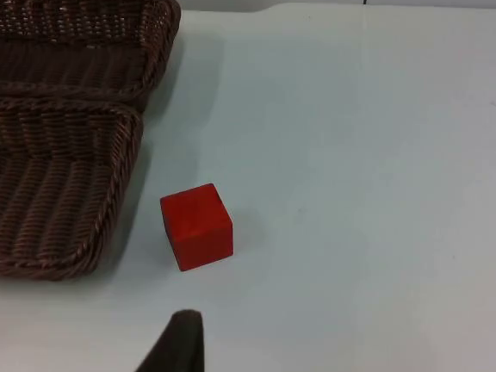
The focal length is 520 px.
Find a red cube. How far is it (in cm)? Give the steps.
Position in the image: (197, 221)
Edge pixels: (186, 190), (210, 262)
Size in pixels = sqrt((210 - 186)^2 + (262 - 190)^2) = 76 px
Actual size ≈ 6.6 cm
Distance = focal length * actual size / size in pixels = 520 * 6.6 / 76 = 45.2 cm
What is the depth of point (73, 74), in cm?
62.1
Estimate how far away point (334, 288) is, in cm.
44.1
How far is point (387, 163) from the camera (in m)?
0.532
